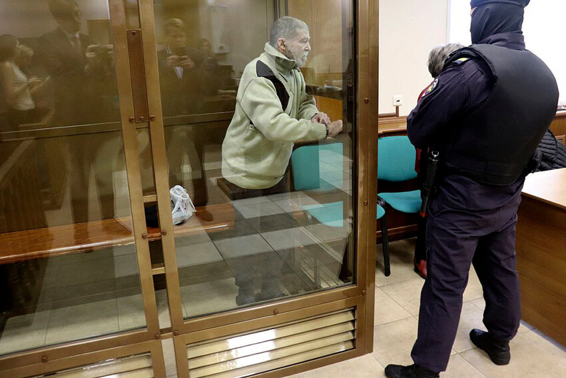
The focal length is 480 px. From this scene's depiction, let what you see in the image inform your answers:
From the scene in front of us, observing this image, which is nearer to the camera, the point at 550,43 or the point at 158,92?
the point at 158,92

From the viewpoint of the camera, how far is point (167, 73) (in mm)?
1688

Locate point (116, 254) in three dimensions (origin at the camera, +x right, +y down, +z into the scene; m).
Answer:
(-0.64, 0.25, 1.85)

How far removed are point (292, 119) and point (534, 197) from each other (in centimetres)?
123

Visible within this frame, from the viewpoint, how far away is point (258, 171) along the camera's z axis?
76.8 inches

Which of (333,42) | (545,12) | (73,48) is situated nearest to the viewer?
(73,48)

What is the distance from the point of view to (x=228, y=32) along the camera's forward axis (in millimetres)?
1750

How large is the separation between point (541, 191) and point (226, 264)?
153 centimetres

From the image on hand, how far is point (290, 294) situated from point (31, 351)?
1027 mm

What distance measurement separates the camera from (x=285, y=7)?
1804 millimetres

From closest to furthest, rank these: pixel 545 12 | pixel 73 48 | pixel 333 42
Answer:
pixel 73 48 < pixel 333 42 < pixel 545 12

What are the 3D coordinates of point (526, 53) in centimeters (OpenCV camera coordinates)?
(89, -50, 176)

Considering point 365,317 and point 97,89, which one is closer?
point 97,89

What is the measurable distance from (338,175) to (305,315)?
63cm

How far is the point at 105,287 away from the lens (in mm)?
1899

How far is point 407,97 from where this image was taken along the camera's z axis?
358 cm

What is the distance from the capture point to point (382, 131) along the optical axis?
3.22m

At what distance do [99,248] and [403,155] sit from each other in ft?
6.77

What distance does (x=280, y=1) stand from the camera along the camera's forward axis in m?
1.79

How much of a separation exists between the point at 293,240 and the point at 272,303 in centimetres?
29

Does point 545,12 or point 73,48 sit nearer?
point 73,48

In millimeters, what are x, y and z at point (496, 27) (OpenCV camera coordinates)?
(795, -601, 1798)

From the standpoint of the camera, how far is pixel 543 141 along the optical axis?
9.65 ft
